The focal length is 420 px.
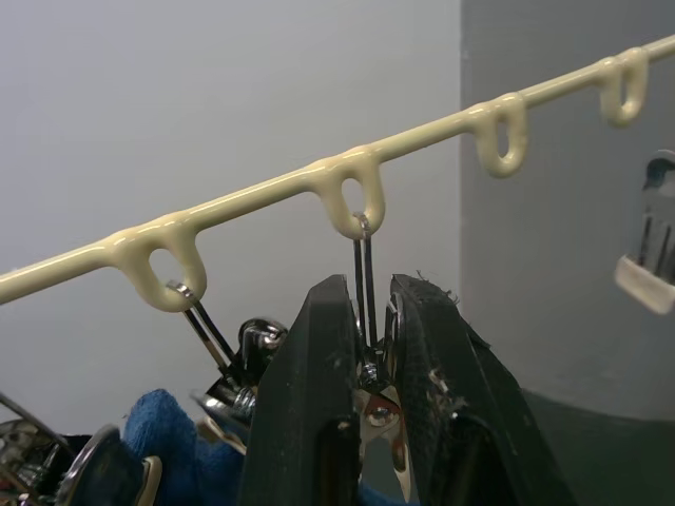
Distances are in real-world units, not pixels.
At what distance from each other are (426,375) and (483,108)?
8.2 cm

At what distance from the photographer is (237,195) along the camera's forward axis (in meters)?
0.099

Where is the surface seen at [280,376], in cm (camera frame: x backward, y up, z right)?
(-7.0, -2.2, -1.0)

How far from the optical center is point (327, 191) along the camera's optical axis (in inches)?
4.04

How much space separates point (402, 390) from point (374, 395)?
2.0 centimetres

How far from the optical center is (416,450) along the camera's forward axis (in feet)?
0.228

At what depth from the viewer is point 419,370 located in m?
0.071

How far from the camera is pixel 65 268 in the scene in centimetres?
8.7

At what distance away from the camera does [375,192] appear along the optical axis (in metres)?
0.122

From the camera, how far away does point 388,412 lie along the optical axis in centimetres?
9.7

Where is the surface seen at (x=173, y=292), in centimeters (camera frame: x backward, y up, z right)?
(-10.6, -1.1, -4.2)

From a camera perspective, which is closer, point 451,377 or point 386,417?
point 451,377

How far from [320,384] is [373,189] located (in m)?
0.059

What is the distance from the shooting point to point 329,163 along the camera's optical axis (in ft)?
0.335

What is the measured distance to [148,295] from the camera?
100 mm

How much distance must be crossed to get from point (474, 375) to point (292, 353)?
3.1cm

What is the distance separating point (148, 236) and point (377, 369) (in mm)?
61

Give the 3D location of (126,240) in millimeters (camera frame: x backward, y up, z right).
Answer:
(-90, 2, -46)
